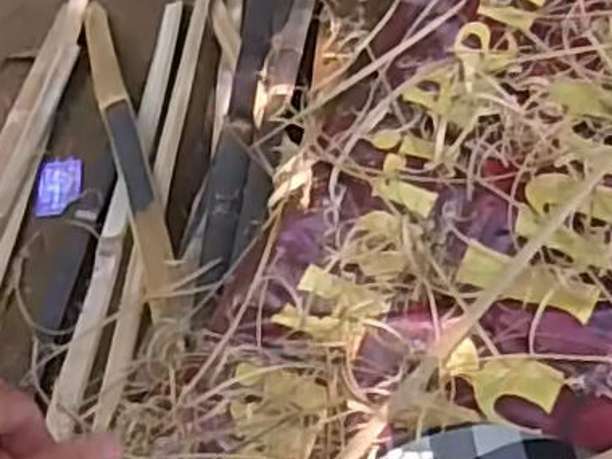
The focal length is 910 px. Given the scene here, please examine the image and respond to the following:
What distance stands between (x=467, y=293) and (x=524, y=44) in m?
0.24

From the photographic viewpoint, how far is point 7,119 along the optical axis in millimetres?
1292

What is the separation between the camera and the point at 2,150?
126.2cm

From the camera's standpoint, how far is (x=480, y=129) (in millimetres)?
730

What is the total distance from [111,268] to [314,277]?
0.45 metres

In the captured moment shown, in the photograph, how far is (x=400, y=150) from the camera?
73.9 cm

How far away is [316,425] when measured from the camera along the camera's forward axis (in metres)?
0.64

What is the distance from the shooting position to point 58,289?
119.5 cm

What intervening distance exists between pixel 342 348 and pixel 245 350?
2.72 inches

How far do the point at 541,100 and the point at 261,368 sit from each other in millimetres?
311

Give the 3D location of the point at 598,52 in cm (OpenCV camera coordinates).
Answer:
(24.4, -14.7, 72.5)

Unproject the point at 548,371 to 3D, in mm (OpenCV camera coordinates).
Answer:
(170, 97, 634)

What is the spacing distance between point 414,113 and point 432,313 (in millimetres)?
171

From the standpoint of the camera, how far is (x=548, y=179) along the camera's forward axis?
0.70 metres

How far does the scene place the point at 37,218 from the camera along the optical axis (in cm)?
123.7

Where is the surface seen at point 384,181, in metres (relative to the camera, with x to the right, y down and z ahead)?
(0.064, -0.039, 0.719)

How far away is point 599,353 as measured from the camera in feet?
2.10

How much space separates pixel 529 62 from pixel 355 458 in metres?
0.35
